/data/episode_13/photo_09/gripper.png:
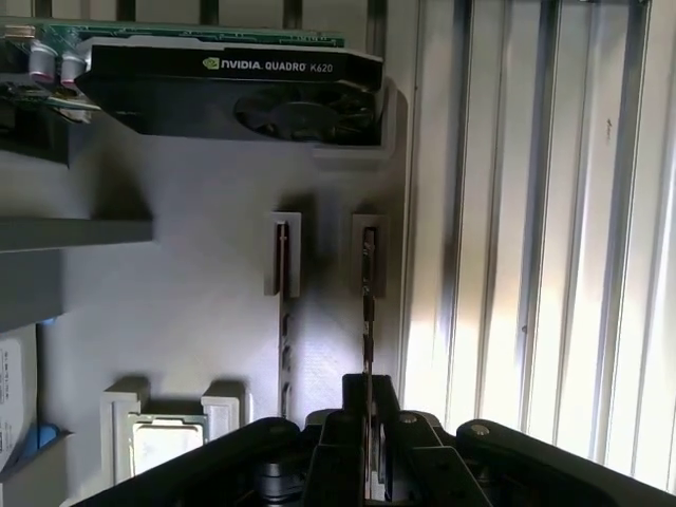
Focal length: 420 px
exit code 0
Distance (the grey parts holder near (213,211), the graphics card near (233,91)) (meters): 0.078
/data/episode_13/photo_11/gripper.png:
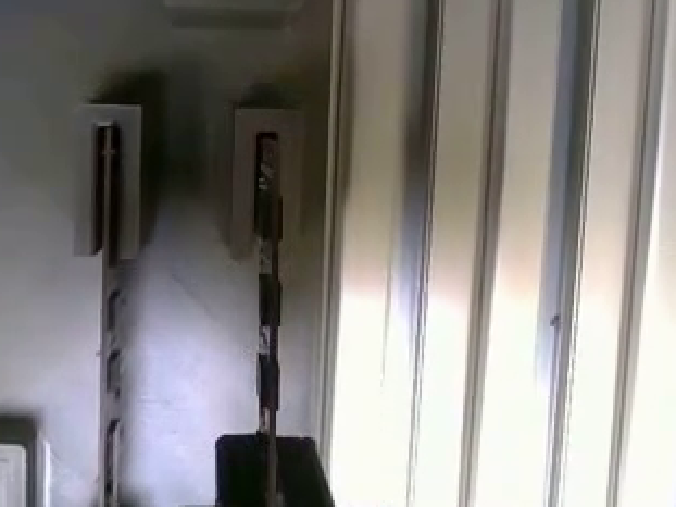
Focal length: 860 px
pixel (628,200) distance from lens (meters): 0.233
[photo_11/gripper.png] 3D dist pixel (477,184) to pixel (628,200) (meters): 0.040
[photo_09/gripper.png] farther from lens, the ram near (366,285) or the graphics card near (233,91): ram
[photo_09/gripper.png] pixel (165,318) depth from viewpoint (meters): 0.196
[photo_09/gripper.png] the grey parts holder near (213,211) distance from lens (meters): 0.191
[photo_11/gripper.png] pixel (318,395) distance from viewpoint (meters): 0.228
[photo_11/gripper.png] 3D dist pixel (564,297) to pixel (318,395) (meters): 0.069
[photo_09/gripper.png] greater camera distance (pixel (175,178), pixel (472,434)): pixel (175,178)
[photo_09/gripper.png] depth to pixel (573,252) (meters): 0.196
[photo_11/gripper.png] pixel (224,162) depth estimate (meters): 0.213
